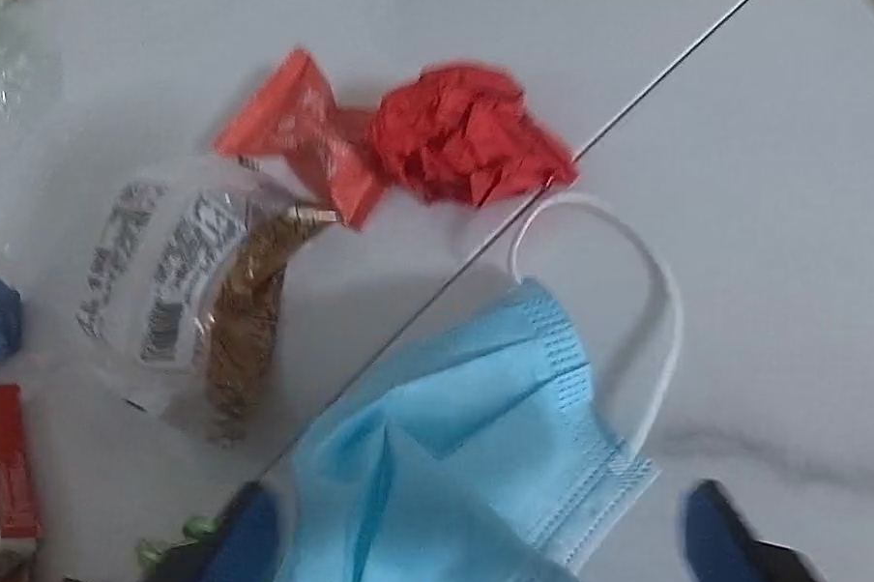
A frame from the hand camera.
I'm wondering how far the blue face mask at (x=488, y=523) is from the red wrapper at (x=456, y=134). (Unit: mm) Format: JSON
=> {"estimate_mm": 121}
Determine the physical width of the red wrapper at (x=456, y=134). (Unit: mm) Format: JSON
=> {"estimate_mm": 54}
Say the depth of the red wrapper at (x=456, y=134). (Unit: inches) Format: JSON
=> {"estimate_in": 7}
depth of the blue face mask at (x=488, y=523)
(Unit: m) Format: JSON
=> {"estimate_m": 0.11}
